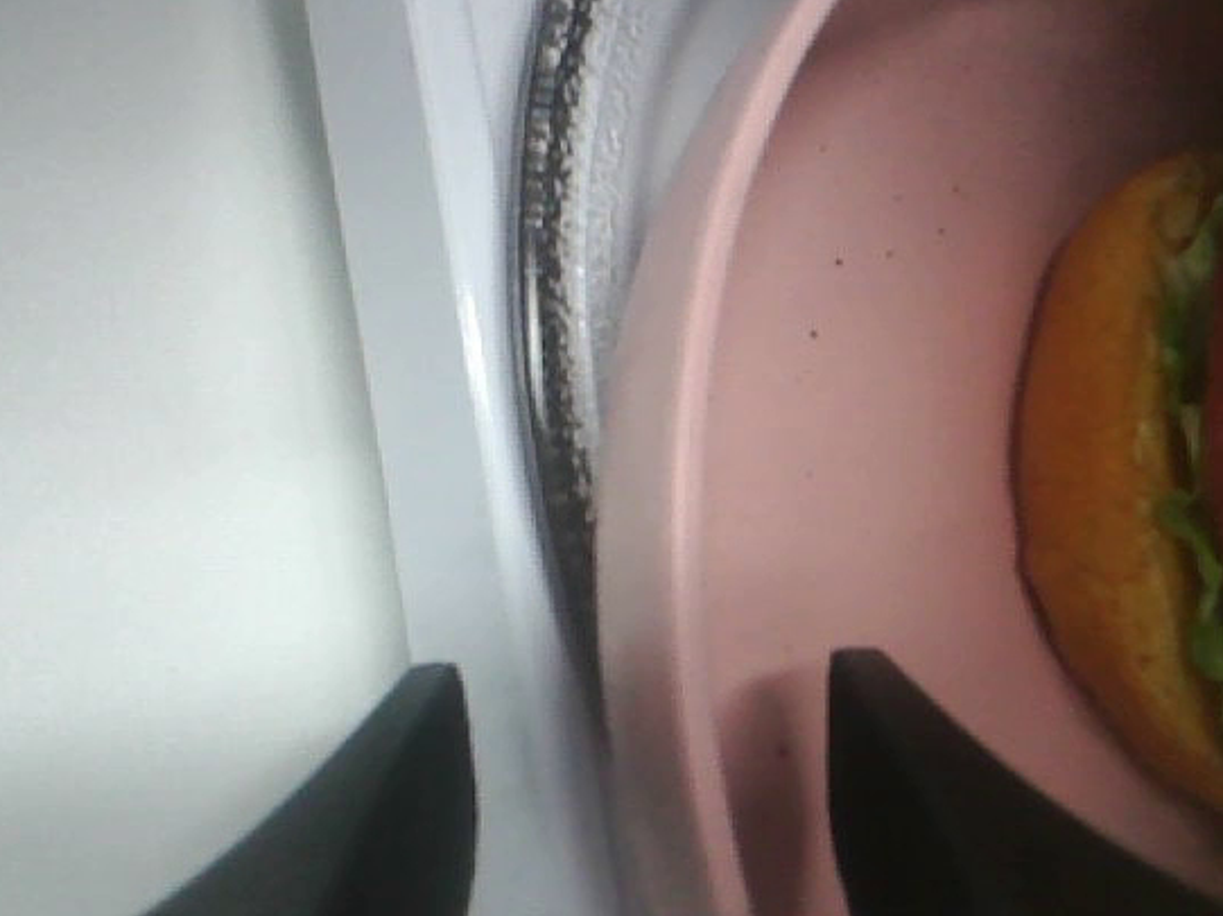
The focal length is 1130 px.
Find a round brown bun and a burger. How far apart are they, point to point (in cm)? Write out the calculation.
Round brown bun: pixel (1111, 577), depth ≈ 15.7 cm
Burger: pixel (1185, 469), depth ≈ 15.1 cm
Gap in the image plane ≈ 1.7 cm
Depth gap = 15.7 − 15.1 = 0.6 cm
Total distance = √(gap in the image plane² + depth gap²) = √(1.7² + 0.6²) = 1.8 cm
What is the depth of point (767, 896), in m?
0.133
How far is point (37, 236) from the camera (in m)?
0.146
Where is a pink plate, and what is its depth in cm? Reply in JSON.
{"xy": [894, 163], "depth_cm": 17.0}
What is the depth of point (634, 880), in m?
0.126
